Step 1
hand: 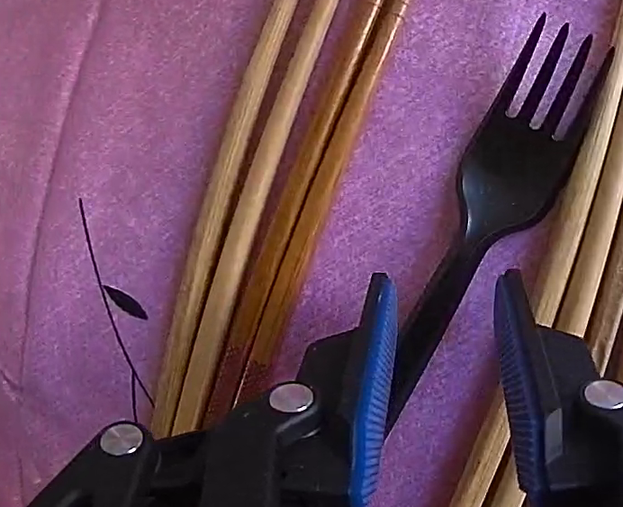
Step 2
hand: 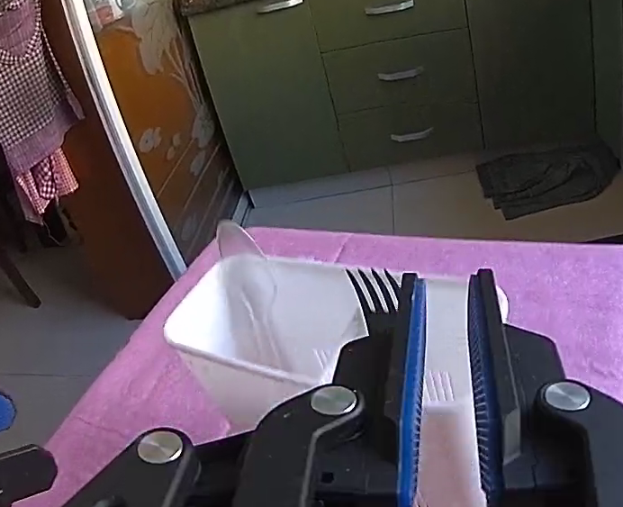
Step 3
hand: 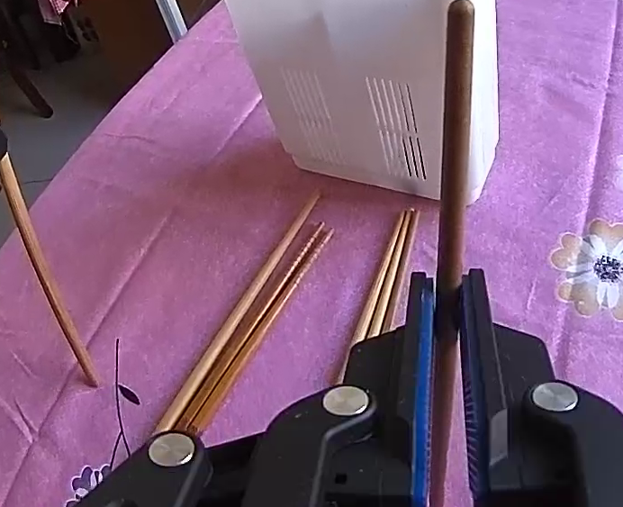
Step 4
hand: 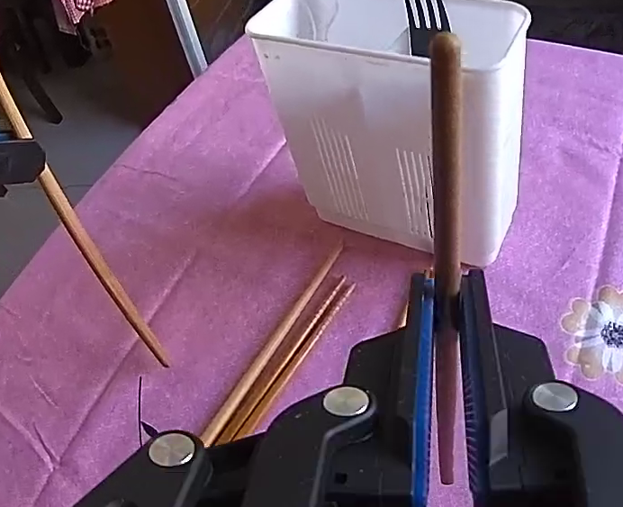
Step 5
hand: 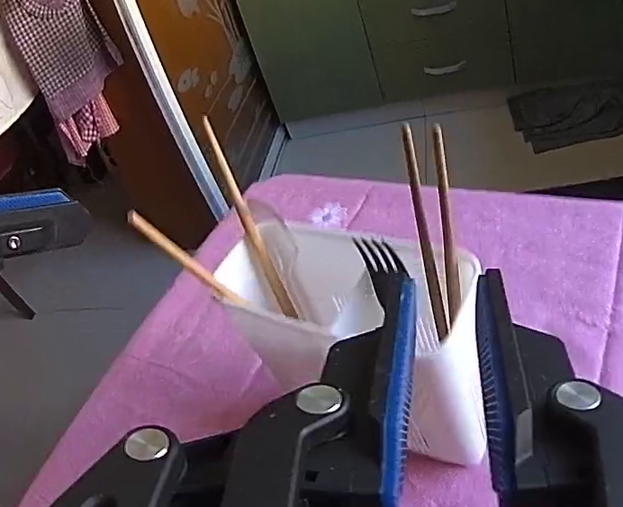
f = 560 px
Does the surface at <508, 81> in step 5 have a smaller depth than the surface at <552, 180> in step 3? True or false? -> False.
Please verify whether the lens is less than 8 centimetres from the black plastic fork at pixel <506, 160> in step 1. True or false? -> False.
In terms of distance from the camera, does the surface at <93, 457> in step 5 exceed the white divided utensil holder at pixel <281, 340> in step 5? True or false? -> True.
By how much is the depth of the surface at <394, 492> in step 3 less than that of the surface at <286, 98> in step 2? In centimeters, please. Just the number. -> 171.1
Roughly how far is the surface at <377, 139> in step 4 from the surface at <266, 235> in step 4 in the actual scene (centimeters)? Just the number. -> 14.1
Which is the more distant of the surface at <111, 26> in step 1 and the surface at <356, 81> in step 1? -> surface at <111, 26> in step 1
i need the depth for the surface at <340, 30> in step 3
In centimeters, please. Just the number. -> 24.9
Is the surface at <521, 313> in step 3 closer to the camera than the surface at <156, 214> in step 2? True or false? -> True.
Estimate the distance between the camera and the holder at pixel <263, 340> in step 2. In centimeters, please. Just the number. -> 28.2
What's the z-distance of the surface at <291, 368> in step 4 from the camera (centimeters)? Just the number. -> 32.9
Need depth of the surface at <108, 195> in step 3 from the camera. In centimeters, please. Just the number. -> 42.4
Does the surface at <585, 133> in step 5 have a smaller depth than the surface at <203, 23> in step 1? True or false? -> False.
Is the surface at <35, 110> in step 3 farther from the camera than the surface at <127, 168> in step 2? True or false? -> True.
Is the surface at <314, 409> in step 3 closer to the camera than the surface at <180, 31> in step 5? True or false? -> True.
